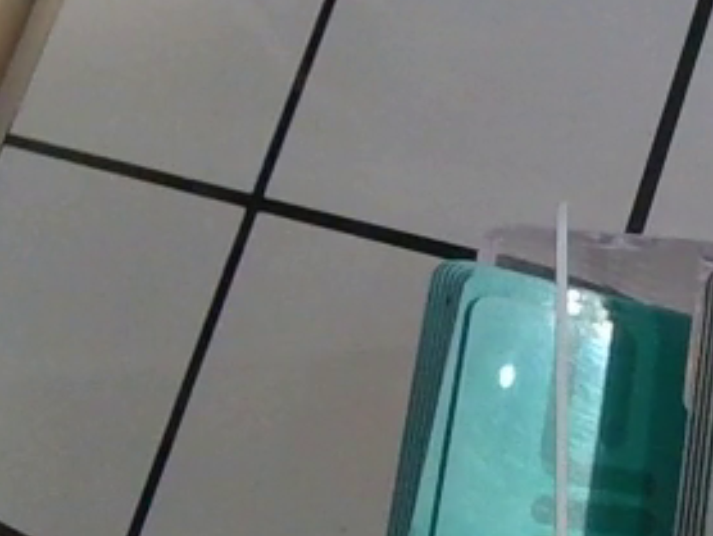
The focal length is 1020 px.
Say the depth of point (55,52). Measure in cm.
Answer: 32.1 centimetres
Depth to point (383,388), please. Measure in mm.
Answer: 231 millimetres
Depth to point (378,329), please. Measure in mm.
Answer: 236 millimetres
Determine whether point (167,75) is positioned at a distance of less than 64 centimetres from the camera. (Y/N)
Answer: Y
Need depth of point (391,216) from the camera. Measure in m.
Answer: 0.242 metres
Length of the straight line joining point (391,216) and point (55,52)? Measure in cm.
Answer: 13.5 centimetres
